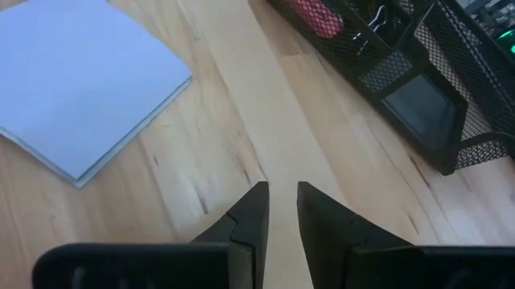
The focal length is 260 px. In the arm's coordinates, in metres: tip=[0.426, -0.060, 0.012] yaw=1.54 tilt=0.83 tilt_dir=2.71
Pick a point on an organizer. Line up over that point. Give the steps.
Organizer: pixel (408, 48)
Spot straight below the gripper: (255, 201)
Gap right in the picture ≈ 0.088 m
Gap up in the picture ≈ 0.098 m
Picture right, in the arm's axes = (cos(yaw), sin(yaw)) = (cos(1.54), sin(1.54)) = (0.031, 1.000)
Picture up, in the arm's axes = (-sin(yaw), cos(yaw)) = (-1.000, 0.031)
Move = gap right · picture right + gap up · picture up = 0.088 · (0.031, 1.000) + 0.098 · (-1.000, 0.031) = (-0.095, 0.091) m
New position = tip + move = (0.426, -0.060) + (-0.095, 0.091) = (0.331, 0.031) m
Length of the move = √((-0.095)² + 0.091²) = 0.132 m
Lined up before moving (within 0.02 m)? 0.132 ≥ 0.02, so no
